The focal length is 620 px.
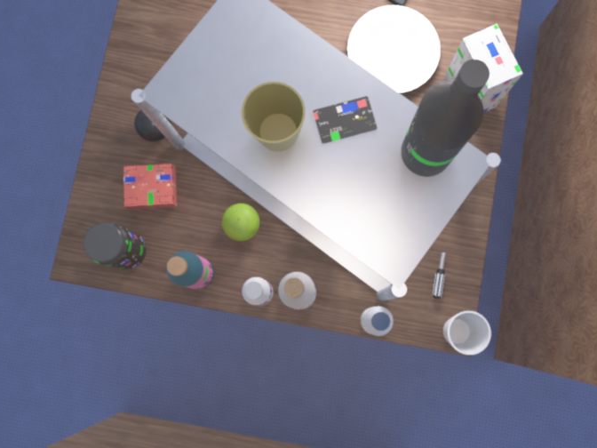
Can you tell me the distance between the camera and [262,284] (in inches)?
42.24

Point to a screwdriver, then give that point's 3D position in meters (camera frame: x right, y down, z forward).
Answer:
(439, 278), at (0.260, 0.101, 1.133)

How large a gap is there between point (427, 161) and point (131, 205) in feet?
1.941

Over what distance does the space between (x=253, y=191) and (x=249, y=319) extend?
0.741 meters

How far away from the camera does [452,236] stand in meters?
1.159

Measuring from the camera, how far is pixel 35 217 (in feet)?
6.260

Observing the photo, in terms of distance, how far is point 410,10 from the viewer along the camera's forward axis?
1206 mm

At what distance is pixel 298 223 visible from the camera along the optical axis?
1169 mm

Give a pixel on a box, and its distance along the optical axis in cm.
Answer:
[149,186], 116.8 cm

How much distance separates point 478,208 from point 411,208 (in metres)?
0.319

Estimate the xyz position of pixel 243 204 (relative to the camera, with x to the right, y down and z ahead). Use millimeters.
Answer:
(-100, -37, 1144)

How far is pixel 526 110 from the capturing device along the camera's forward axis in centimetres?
189.2

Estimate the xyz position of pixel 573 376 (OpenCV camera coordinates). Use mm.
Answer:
(546, 303, 1207)

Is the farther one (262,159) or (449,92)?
(262,159)

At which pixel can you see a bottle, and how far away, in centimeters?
(377, 321), 99.3 centimeters

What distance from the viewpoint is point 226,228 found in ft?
3.692

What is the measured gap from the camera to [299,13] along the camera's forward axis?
1237 millimetres

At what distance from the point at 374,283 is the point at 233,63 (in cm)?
47.2

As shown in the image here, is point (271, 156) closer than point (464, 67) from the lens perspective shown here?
No

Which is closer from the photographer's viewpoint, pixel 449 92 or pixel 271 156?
pixel 449 92
